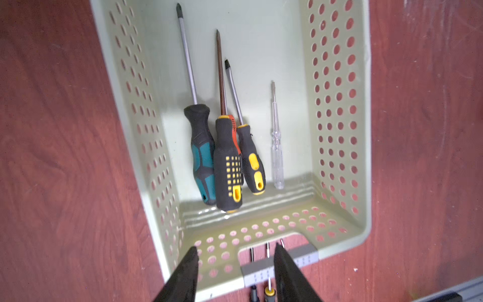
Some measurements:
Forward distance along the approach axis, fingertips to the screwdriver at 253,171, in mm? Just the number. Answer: 116
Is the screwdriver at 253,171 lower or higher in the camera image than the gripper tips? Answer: higher
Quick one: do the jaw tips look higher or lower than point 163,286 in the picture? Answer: higher
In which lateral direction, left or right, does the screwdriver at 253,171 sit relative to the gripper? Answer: right
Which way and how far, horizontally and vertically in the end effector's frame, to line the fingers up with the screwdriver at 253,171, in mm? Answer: right 19 and down 26
